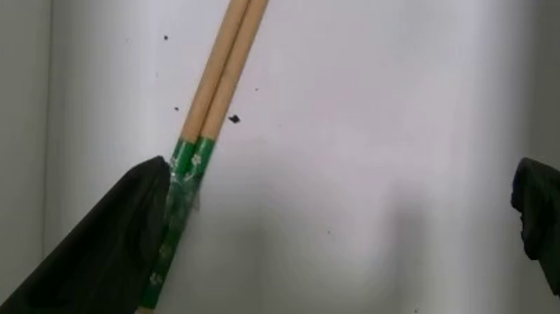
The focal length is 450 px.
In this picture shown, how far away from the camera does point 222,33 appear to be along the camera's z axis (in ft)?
0.623

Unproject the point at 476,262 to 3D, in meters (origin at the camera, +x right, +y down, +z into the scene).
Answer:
(0.098, 0.053, 0.215)

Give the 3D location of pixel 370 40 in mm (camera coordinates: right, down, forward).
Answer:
(41, -52, 204)

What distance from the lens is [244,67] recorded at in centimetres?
19.3

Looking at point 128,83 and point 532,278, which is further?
point 532,278

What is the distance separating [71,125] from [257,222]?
0.271ft

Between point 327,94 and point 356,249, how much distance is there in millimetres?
71

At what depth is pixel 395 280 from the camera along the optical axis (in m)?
0.206

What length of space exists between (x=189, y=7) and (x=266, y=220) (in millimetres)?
94

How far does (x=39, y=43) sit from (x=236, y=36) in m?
0.073

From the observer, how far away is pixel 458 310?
0.213m

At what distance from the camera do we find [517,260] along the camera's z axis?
0.220 m

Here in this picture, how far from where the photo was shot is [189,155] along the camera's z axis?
185 mm

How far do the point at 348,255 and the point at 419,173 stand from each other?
0.168 ft

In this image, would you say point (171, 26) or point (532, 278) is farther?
point (532, 278)

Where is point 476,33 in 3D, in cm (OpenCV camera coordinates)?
(9.5, -6.0, 21.5)

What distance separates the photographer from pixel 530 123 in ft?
0.729

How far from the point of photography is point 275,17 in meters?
0.195

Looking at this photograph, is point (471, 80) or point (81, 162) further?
point (471, 80)

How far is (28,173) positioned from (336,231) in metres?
0.122

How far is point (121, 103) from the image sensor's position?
18.6cm
